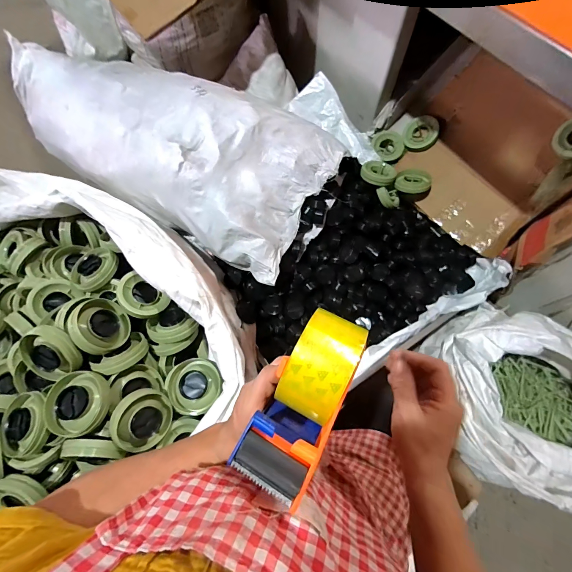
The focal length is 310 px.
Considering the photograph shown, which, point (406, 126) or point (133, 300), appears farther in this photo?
point (406, 126)

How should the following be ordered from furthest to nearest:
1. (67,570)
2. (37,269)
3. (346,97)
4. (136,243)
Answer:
(346,97) → (37,269) → (136,243) → (67,570)

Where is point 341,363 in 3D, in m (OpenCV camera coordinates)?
(0.045, 0.063, 0.252)

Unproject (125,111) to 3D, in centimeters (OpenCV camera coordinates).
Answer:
(-48.4, -52.5, 90.5)

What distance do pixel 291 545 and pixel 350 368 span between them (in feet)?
0.419

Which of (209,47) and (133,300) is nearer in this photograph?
(133,300)

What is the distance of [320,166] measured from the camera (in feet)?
3.242

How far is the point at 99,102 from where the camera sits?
3.003 feet

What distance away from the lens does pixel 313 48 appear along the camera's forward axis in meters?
1.338

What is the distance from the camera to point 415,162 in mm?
1239

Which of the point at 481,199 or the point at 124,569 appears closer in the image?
the point at 124,569

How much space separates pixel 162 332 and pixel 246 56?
1127 millimetres

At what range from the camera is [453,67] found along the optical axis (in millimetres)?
1173

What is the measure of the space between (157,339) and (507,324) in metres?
0.969

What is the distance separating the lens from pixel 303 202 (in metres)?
1.008

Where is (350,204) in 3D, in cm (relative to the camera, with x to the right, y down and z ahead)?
(23.7, -30.4, 115.3)

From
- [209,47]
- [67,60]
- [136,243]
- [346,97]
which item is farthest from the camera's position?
[346,97]

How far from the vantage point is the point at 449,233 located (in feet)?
3.949

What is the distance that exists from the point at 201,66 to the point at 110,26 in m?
0.741

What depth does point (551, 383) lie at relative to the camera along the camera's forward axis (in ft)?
3.187

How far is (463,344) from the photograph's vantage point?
0.903m

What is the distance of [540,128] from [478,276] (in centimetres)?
48.9

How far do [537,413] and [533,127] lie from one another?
2.868 ft
